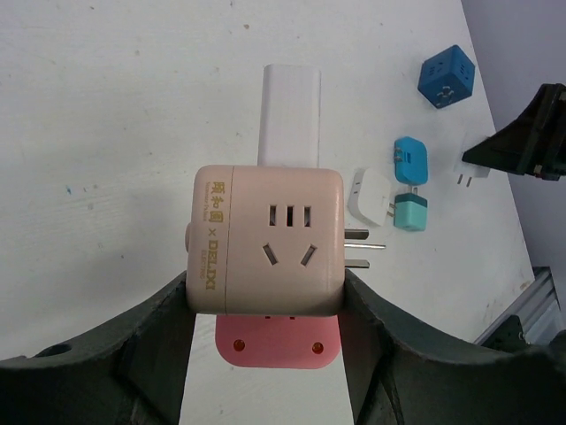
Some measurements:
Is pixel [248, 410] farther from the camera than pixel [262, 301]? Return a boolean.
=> true
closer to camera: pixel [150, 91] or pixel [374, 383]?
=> pixel [374, 383]
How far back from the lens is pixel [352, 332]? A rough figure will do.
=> about 107 mm
